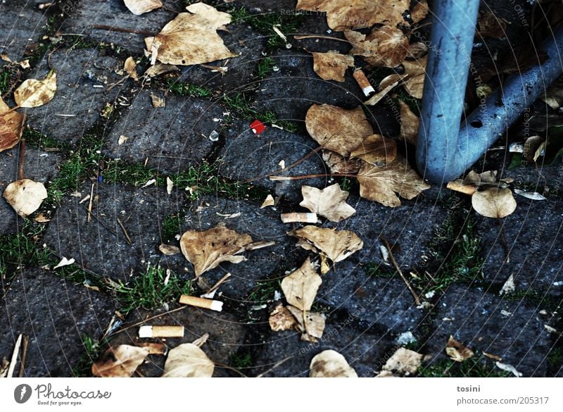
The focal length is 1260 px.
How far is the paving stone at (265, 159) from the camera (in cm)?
92.3
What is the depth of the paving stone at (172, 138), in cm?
94.1
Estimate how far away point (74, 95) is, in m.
0.97
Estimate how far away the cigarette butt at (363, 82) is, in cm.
96.6
